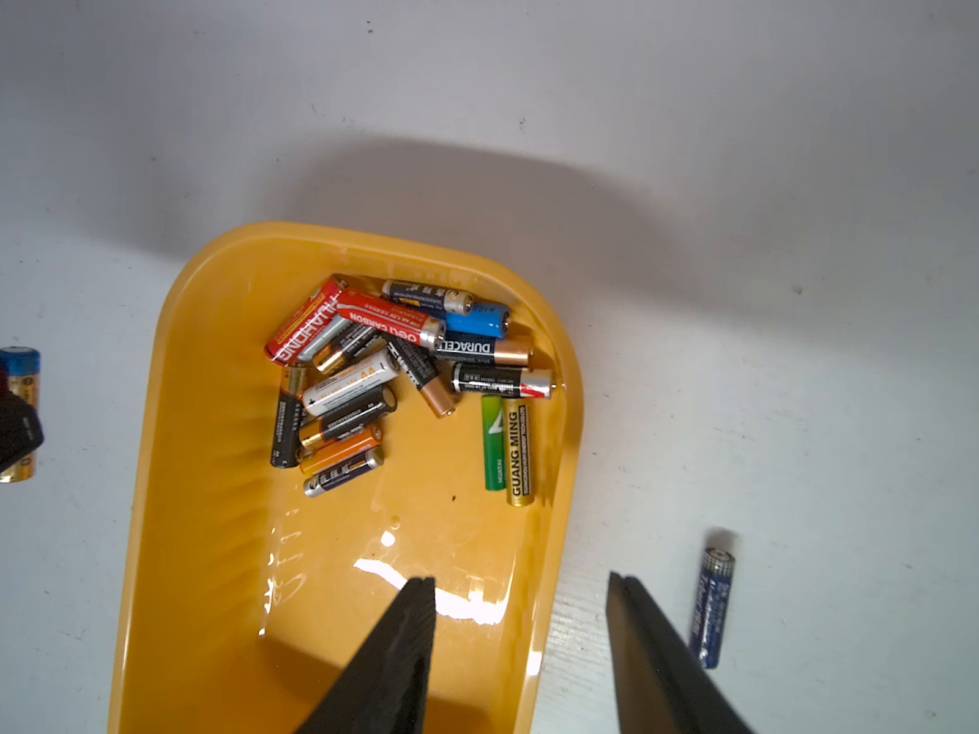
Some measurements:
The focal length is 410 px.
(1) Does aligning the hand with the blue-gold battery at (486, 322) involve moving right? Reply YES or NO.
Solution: NO
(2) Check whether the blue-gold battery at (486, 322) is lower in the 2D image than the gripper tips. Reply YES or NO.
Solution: NO
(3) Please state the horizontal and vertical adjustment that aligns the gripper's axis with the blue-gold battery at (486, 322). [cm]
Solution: left by 1.4 centimeters, then up by 2.2 centimeters
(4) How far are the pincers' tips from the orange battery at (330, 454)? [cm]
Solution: ~14.6 centimeters
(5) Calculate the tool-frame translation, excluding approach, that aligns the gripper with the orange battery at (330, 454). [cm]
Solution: left by 9.4 centimeters, then down by 4.3 centimeters
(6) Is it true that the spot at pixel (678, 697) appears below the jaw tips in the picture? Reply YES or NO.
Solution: YES
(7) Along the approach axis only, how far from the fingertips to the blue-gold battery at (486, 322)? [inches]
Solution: ~4.3 inches
